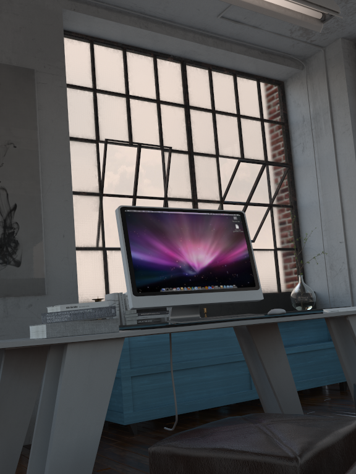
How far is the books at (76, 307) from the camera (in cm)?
204.4
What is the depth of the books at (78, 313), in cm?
202.6
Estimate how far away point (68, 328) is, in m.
2.007
